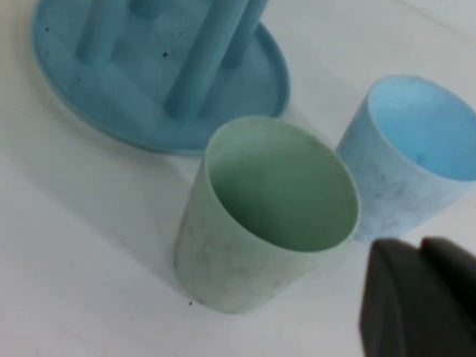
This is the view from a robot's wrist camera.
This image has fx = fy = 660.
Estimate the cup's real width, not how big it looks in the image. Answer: 7.1 centimeters.
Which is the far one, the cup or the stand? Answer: The stand.
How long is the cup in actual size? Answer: 10.1 centimeters.
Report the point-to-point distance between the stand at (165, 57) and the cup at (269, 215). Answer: 15.8 centimeters.
